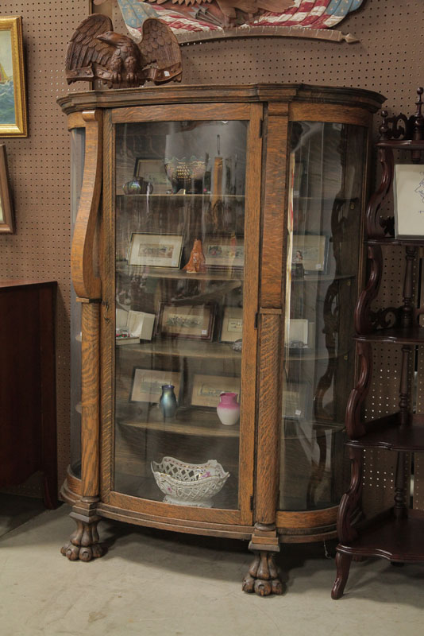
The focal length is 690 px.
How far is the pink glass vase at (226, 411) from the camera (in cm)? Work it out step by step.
Edges: (228, 392), (228, 426)
Real size ≈ 14.4 cm
Size in the image = 426 − 392 = 34 px
Distance from the camera = focal length × real size ÷ size in the image = 690 × 14.4 ÷ 34 = 292.2 cm
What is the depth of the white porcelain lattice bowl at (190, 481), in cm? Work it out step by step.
Edges: (151, 471), (229, 476)
Real size ≈ 33.7 cm
Size in the image = √((229 − 151)² + (476 − 471)²) = 78 px
Distance from the camera = focal length × real size ÷ size in the image = 690 × 33.7 ÷ 78 = 298.1 cm
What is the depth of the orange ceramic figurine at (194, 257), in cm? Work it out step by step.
Edges: (200, 239), (186, 272)
Real size ≈ 15.1 cm
Size in the image = √((200 − 186)² + (272 − 239)²) = 36 px
Distance from the camera = focal length × real size ÷ size in the image = 690 × 15.1 ÷ 36 = 289.4 cm
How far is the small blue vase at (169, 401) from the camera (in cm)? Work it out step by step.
Edges: (168, 384), (167, 418)
Real size ≈ 14.9 cm
Size in the image = √((168 − 167)² + (418 − 384)²) = 34 px
Distance from the camera = focal length × real size ÷ size in the image = 690 × 14.9 ÷ 34 = 302.4 cm
